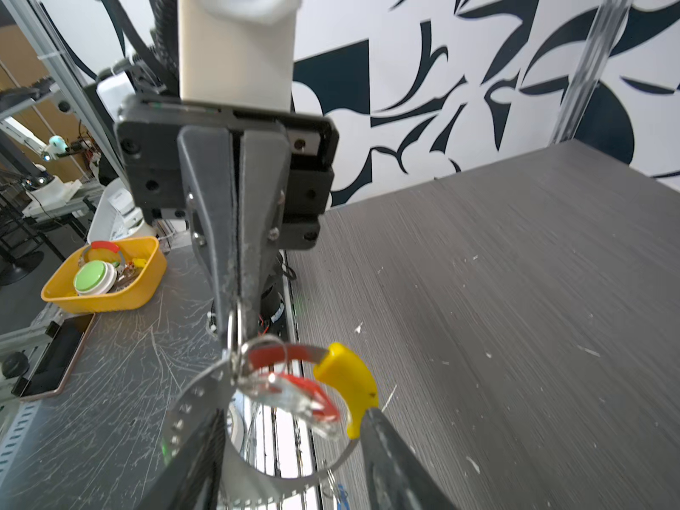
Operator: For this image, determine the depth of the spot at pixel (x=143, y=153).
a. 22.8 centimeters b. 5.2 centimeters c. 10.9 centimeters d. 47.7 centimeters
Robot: c
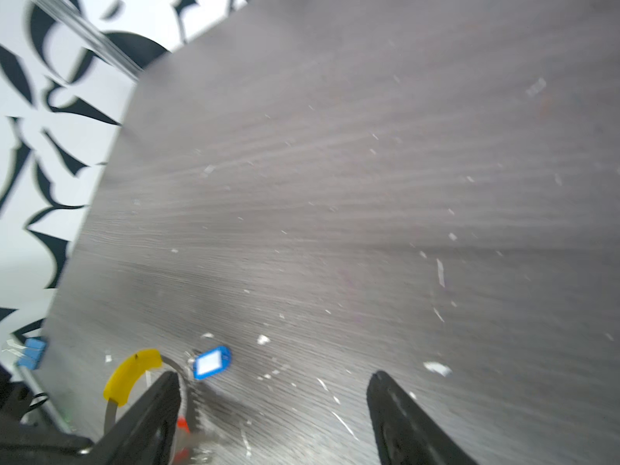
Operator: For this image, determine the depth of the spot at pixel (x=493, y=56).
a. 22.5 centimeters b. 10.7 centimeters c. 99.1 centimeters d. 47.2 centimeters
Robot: a
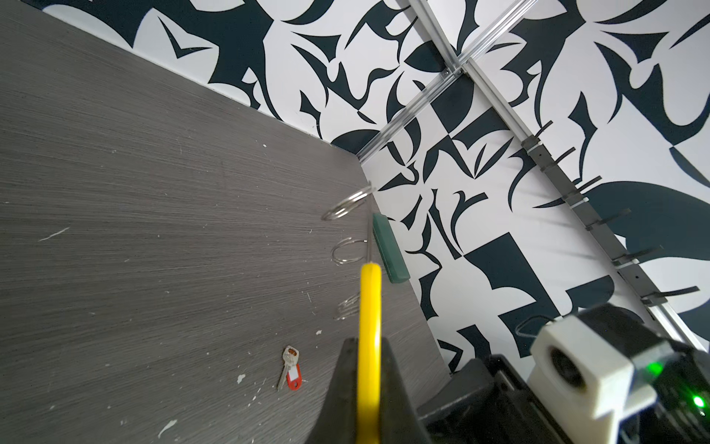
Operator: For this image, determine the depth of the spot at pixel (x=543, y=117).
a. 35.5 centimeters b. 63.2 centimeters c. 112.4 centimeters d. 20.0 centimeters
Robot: b
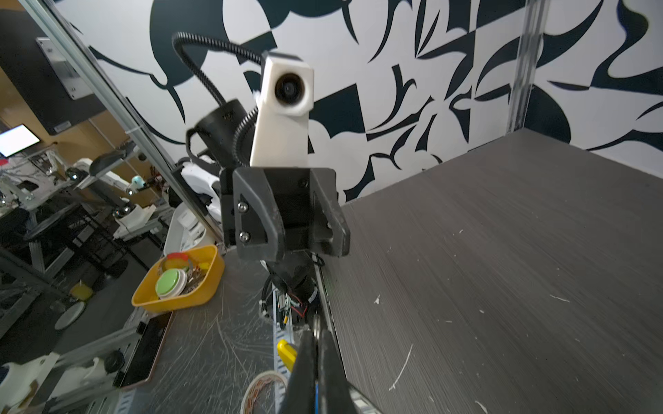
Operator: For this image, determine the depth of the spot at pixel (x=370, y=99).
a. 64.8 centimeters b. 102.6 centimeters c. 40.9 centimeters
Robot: a
